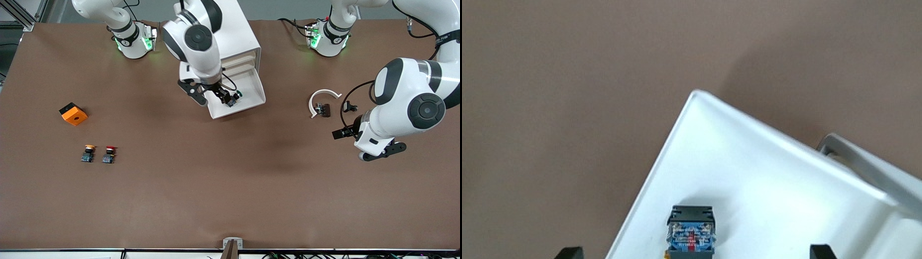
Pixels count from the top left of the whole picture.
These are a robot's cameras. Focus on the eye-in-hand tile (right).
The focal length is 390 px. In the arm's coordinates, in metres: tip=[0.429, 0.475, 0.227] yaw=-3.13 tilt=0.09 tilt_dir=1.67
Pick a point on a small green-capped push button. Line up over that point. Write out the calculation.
Small green-capped push button: at (689, 255)
Spot straight below the gripper: (705, 151)
Gap right in the image ≈ -0.013 m
Gap up in the image ≈ -0.071 m
Image right, in the arm's axes = (cos(yaw), sin(yaw)) = (cos(-3.13), sin(-3.13)) = (-1.000, -0.012)
Image up, in the arm's axes = (-sin(yaw), cos(yaw)) = (0.012, -1.000)
Move = gap right × image right + gap up × image up = -0.013 × (-1.000, -0.012) + (-0.071) × (0.012, -1.000) = (0.012, 0.071) m
New position = tip + move = (0.429, 0.475) + (0.012, 0.071) = (0.441, 0.546) m
Distance to move = √(0.012² + 0.071²) = 0.072 m
Lined up before the move (within 0.02 m)? 0.072 ≥ 0.02, so no
